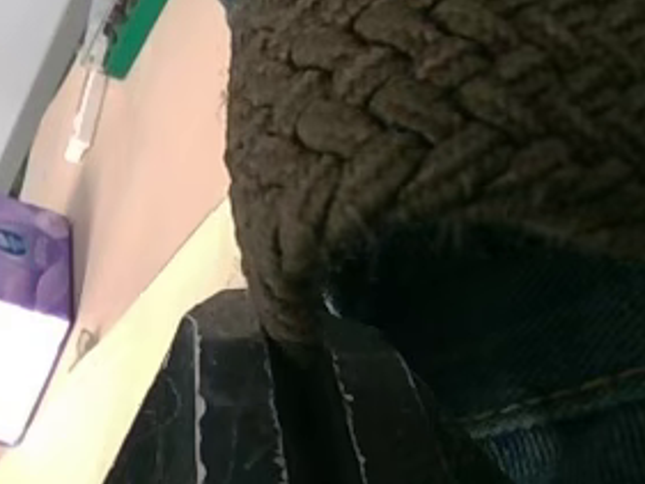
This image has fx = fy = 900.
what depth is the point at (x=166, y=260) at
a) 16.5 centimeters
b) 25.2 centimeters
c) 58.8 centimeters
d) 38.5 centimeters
d
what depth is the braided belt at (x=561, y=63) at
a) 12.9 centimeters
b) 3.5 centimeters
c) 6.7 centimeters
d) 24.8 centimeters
c
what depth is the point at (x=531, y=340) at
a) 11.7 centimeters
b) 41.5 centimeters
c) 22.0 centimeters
a
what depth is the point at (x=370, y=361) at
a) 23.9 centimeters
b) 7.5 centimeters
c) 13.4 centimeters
b
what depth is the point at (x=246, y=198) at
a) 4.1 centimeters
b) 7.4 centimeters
b
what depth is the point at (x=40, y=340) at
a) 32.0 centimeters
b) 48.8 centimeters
b
